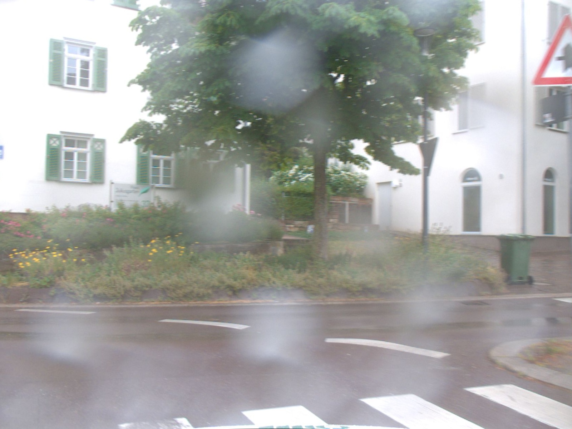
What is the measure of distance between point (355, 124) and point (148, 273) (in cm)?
548

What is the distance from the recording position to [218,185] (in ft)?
64.2

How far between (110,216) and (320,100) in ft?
21.5

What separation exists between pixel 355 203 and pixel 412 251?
14.3m

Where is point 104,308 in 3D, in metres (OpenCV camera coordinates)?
(-3.29, 1.62, 10.43)

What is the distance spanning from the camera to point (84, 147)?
17540 mm

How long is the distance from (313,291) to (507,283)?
4.05 m

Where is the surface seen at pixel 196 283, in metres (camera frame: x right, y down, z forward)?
(-1.72, 1.27, 11.03)

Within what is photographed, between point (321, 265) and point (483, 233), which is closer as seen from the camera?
point (321, 265)

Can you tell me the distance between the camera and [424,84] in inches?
438

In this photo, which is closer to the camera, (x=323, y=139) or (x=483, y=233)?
(x=323, y=139)

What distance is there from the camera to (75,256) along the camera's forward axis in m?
14.5

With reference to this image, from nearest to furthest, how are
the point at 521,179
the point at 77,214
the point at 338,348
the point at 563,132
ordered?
the point at 338,348 → the point at 77,214 → the point at 521,179 → the point at 563,132

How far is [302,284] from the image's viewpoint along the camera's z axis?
1111cm

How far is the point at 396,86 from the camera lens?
10.9 metres

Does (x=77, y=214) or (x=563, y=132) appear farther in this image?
(x=563, y=132)

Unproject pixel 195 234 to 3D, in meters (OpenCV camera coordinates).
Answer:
(-2.52, 0.53, 15.96)

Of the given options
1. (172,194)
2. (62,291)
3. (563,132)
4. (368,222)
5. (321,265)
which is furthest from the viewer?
(368,222)

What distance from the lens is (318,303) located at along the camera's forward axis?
1086 cm

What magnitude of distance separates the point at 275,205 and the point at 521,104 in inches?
384

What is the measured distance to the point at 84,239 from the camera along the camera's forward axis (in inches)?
580

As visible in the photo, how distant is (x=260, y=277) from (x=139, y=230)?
485cm

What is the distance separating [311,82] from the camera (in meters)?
10.8
